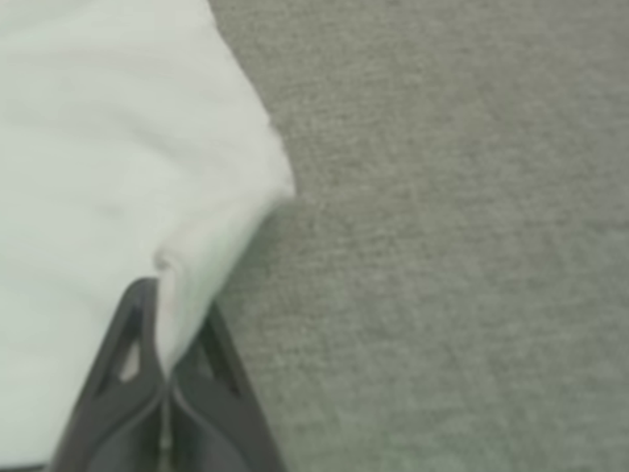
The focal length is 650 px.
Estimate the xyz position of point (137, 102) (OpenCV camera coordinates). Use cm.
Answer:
(-3.3, -2.6, 11.9)

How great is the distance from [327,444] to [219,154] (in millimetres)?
51

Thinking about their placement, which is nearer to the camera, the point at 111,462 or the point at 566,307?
the point at 111,462

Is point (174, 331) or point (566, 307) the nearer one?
point (174, 331)

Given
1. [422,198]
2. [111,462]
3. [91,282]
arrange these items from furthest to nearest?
1. [422,198]
2. [91,282]
3. [111,462]

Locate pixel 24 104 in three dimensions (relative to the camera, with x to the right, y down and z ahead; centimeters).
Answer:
(-5.5, -2.6, 11.6)

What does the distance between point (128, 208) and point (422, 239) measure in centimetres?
5.0

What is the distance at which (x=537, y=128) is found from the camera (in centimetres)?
13.6

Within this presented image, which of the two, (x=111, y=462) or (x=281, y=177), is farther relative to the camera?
(x=281, y=177)

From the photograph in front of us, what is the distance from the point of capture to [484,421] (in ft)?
0.319

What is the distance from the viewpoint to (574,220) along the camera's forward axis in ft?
0.401

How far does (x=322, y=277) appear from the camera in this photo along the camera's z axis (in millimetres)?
107

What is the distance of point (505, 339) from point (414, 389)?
17 millimetres

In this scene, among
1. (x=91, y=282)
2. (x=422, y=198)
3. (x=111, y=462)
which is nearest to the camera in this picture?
(x=111, y=462)

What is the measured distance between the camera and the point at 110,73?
0.123 m

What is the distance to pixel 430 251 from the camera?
0.372 feet

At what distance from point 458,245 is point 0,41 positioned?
9.8cm

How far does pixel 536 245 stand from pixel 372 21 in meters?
0.064

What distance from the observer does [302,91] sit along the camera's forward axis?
5.24 inches

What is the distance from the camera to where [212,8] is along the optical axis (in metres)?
0.147

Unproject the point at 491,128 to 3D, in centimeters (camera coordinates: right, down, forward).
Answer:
(3.3, -2.0, 13.4)

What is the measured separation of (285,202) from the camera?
0.109 metres
